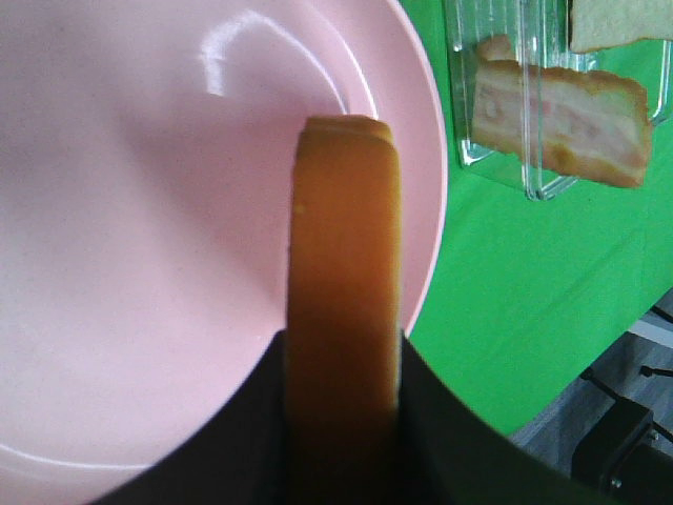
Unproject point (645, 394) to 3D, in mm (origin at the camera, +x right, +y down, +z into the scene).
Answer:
(1378, 728, 2322)

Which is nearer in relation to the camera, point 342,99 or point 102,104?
point 102,104

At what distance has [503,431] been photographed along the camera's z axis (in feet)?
1.27

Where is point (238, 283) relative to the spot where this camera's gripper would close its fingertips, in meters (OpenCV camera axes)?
(-0.037, -0.011, 0.079)

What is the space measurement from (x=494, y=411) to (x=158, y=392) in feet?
0.87

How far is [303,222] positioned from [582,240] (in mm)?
357

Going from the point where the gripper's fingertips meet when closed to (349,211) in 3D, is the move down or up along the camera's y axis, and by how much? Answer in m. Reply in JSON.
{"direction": "up", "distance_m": 0.034}

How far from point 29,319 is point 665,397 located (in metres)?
2.97

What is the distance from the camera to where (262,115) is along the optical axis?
0.618 feet

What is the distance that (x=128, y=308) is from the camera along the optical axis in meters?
0.18

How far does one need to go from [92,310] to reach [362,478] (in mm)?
121

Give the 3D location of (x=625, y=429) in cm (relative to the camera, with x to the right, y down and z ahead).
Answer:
(25.9, 17.8, 46.7)

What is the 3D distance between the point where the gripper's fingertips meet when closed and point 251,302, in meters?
0.09

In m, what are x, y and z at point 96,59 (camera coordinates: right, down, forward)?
(-0.069, -0.049, 0.151)

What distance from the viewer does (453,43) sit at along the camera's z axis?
0.25 m

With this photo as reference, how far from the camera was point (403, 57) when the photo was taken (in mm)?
196

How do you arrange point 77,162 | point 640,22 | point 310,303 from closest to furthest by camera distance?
point 310,303 < point 77,162 < point 640,22

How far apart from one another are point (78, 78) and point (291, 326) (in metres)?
0.11

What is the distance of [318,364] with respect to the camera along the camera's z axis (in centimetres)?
7.9

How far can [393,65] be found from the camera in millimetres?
199

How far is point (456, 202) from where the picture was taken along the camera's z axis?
0.930ft

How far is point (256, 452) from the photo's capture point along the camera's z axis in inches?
2.79

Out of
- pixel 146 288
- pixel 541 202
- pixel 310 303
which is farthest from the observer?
pixel 541 202

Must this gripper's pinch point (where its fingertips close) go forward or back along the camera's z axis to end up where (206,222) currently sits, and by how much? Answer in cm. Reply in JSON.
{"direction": "forward", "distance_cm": 6.5}

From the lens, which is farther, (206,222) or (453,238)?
(453,238)

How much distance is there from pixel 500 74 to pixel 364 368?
0.628ft

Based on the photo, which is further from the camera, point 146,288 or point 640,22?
point 640,22
